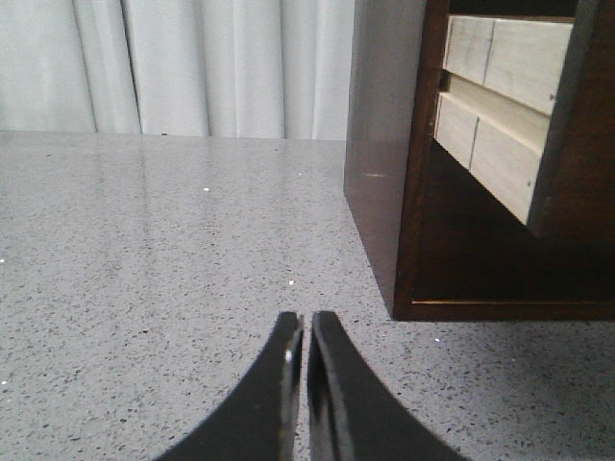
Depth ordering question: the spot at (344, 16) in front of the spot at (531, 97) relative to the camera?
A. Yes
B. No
B
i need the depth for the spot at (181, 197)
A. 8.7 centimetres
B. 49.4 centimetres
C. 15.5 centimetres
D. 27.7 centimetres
B
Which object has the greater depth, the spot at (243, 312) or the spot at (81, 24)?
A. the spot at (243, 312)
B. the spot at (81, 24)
B
